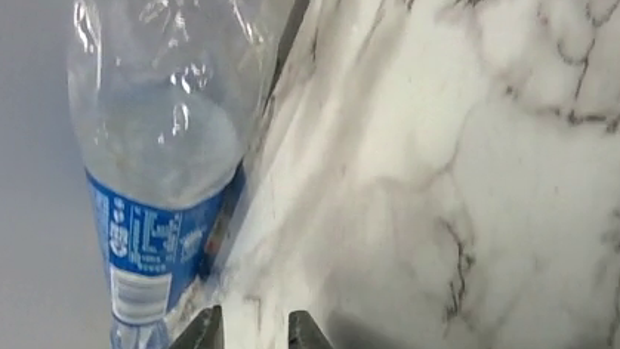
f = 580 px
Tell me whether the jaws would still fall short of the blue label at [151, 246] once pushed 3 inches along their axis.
No.
